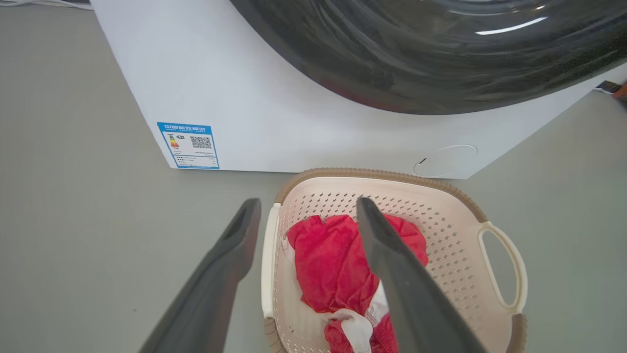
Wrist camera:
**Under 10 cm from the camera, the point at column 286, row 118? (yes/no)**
No

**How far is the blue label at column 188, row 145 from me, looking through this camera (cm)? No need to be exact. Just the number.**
36

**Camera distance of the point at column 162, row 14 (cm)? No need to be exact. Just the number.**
20

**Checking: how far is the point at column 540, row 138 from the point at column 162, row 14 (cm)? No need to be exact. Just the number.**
92

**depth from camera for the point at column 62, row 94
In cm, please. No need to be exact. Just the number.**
47

